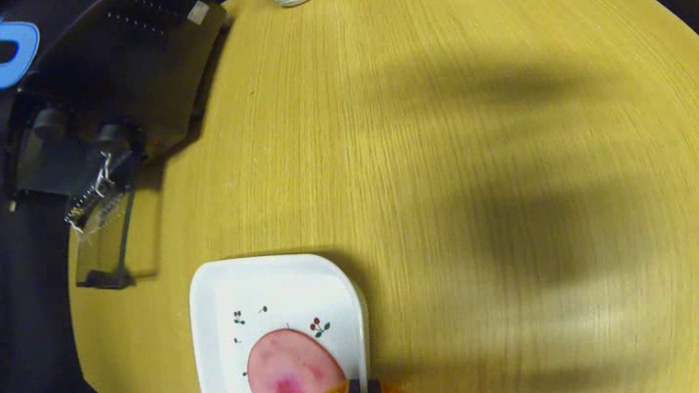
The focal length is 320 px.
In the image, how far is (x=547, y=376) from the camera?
100 millimetres

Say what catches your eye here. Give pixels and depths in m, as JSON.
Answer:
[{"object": "black toaster oven", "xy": [145, 65], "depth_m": 0.228}, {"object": "white square plate", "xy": [243, 300], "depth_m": 0.196}, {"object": "yellow wooden table", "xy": [536, 183], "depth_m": 0.124}]

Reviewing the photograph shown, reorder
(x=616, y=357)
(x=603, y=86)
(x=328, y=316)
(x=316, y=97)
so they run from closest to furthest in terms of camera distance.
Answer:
(x=616, y=357) → (x=603, y=86) → (x=328, y=316) → (x=316, y=97)

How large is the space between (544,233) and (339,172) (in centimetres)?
11.4

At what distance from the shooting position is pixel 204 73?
321 millimetres

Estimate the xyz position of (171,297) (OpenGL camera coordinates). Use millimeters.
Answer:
(-174, -103, -261)

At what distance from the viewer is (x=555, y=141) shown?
12.2 cm

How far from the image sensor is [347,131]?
18.7cm

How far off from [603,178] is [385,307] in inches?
5.04

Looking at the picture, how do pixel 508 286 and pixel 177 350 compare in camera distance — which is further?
pixel 177 350

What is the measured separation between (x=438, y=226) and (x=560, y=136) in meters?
0.077

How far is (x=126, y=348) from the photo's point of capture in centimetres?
32.1

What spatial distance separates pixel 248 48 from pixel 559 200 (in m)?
0.308

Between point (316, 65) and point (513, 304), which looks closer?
point (513, 304)

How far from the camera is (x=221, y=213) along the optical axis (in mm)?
238

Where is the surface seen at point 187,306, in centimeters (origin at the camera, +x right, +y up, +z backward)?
(-14.7, -10.5, -24.4)

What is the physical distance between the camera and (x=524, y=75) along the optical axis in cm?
13.5

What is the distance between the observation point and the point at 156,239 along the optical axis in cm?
29.4
